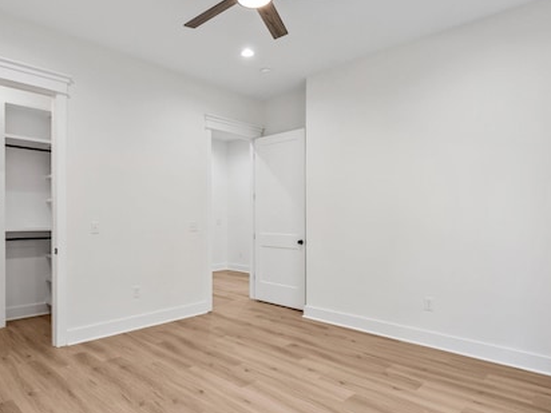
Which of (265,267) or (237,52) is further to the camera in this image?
(265,267)

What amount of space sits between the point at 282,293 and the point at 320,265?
2.72 ft

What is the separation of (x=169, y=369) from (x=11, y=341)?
5.91 ft

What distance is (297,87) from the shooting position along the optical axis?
4.99 m

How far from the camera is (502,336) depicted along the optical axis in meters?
3.32

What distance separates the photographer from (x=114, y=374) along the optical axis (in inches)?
102

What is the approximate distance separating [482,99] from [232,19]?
2.36 m

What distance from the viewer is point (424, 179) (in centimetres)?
374

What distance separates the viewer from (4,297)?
3.61 m

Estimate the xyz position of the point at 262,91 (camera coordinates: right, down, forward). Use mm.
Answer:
(-224, -1656, 5084)

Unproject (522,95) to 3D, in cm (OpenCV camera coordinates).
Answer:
(203, -93, 329)

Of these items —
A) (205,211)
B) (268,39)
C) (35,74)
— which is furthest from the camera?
(205,211)

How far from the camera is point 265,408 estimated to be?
2.29 m

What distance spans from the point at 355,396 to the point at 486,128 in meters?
2.57

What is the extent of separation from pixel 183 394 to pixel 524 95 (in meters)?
3.65

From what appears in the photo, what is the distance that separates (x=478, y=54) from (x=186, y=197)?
330 centimetres

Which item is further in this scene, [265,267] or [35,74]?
[265,267]

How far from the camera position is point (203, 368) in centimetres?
283

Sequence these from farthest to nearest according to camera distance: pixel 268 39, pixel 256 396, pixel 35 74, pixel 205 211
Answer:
1. pixel 205 211
2. pixel 268 39
3. pixel 35 74
4. pixel 256 396

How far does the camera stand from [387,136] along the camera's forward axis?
157 inches

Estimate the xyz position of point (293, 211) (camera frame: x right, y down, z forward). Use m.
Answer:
(0.21, 0.08, 4.85)

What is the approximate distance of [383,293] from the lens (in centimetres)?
394
